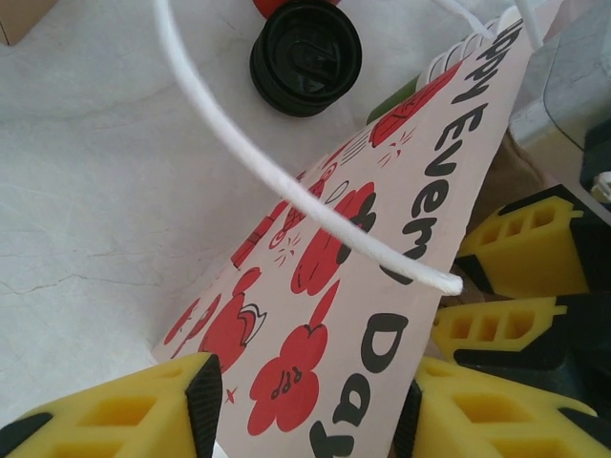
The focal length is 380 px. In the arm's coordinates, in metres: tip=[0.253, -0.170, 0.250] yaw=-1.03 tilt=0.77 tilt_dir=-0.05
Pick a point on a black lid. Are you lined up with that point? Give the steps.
Black lid: at (306, 56)
Spot straight below the gripper: (159, 318)
Error right in the image ≈ 0.106 m
Error up in the image ≈ 0.228 m
Image right, in the arm's axes = (cos(yaw), sin(yaw)) = (cos(-1.03), sin(-1.03)) = (0.515, -0.857)
Image up, in the arm's axes = (-sin(yaw), cos(yaw)) = (0.857, 0.515)
Move = error right × image right + error up × image up = 0.106 × (0.515, -0.857) + 0.228 × (0.857, 0.515) = (0.250, 0.027) m
New position = tip + move = (0.253, -0.170) + (0.250, 0.027) = (0.503, -0.143) m
Length of the move = √(0.250² + 0.027²) = 0.251 m
Lined up (within 0.02 m)? 0.251 ≥ 0.02, so no
